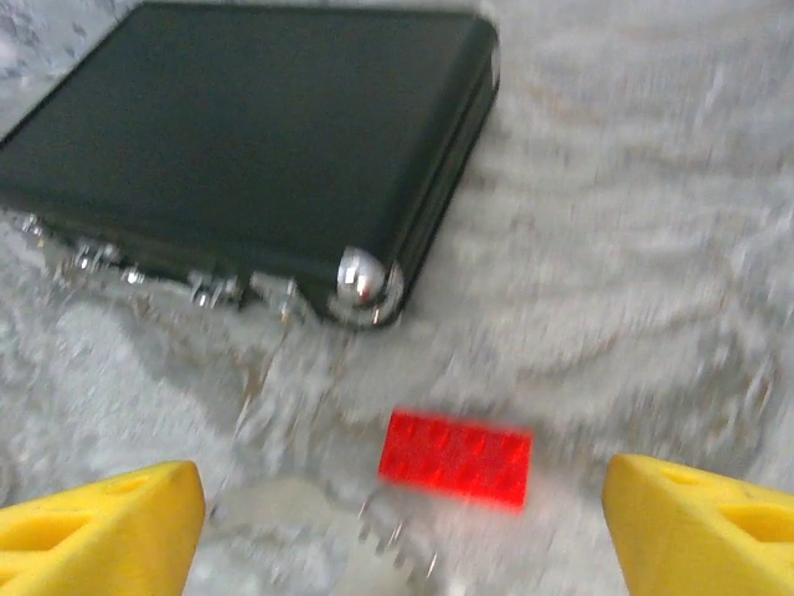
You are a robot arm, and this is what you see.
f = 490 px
How much left-right adjustment before the fingers are lined up with the red block at (x=459, y=458)?
[1] right: 2.5 cm
[2] left: 2.5 cm
1
Forward gap along the gripper's pointing direction between gripper tips and the red block at (x=459, y=458)?
[1] 8.8 cm
[2] 13.0 cm
1
